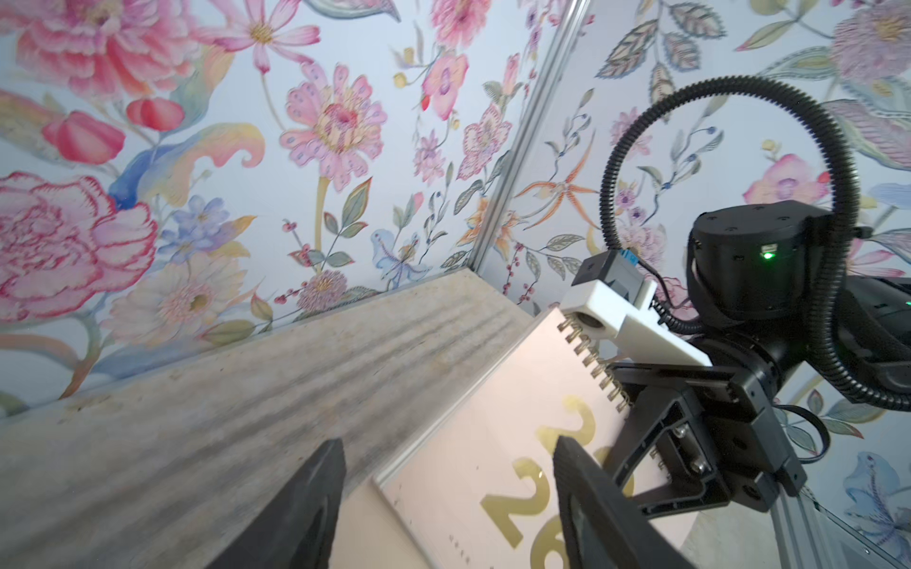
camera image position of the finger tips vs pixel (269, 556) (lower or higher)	higher
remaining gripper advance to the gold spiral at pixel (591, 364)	8 cm
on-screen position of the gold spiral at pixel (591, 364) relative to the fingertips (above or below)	above
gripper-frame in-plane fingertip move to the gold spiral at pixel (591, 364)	right: 8 cm and down: 4 cm
